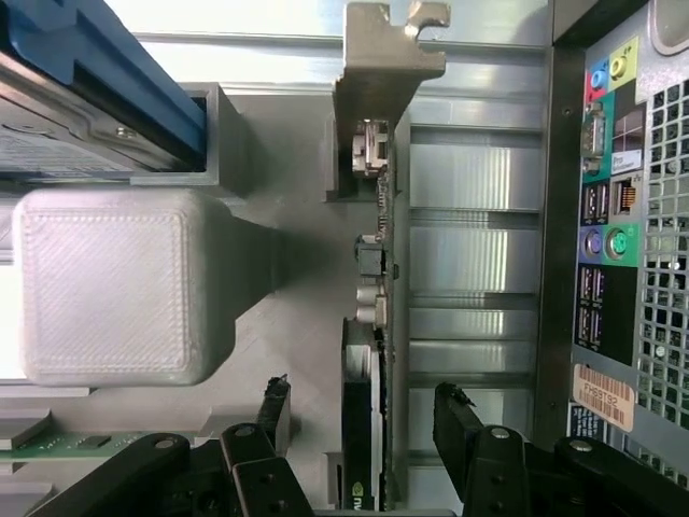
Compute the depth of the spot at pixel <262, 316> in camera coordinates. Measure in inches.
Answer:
7.8 in.
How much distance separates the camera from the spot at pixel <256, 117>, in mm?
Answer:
Roughly 195 mm.
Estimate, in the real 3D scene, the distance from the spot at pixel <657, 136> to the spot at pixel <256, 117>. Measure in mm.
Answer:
I get 159 mm.
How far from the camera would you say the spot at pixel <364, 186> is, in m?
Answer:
Close to 0.185 m.
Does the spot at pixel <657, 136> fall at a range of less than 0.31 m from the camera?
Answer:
yes
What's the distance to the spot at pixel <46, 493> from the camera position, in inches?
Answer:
It's about 7.7 in away.
